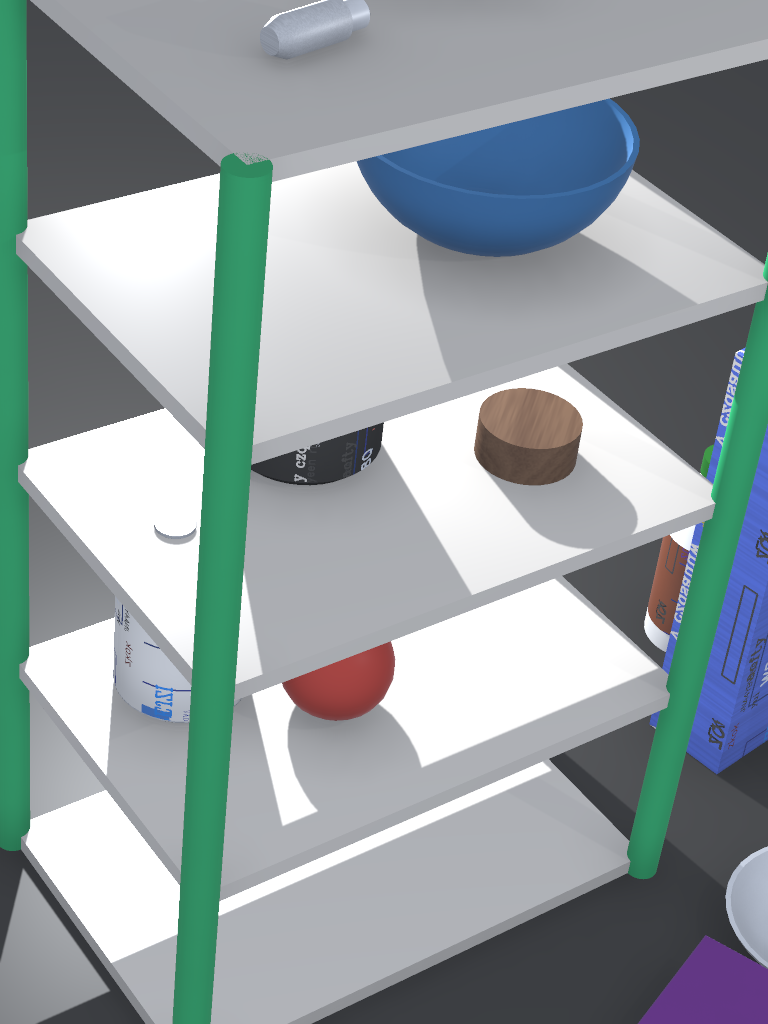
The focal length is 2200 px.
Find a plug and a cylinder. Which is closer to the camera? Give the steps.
Plug: at (313, 27), depth ≈ 89.6 cm
Cylinder: at (528, 436), depth ≈ 113.6 cm
Depths: 89.6 < 113.6
Answer: plug
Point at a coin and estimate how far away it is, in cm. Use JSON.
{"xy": [175, 524], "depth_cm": 108.6}
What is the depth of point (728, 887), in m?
1.281
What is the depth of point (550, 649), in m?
1.249
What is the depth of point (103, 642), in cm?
121.8
